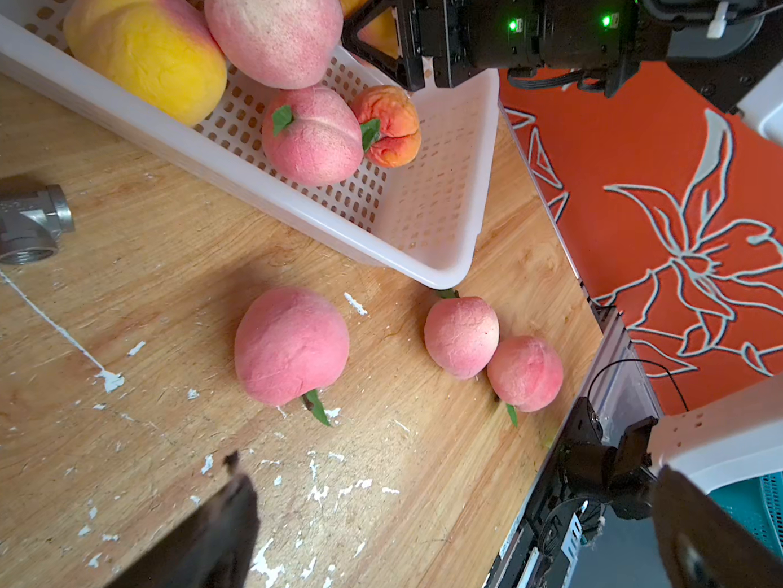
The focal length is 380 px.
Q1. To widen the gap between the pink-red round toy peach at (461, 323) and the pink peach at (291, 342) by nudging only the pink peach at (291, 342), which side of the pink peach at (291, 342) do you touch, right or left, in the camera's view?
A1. right

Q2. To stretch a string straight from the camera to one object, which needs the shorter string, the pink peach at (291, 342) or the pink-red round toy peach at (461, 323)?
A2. the pink peach

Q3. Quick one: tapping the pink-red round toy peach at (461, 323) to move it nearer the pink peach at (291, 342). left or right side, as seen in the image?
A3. right

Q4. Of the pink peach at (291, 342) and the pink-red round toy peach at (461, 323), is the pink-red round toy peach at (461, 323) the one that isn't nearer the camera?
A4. yes

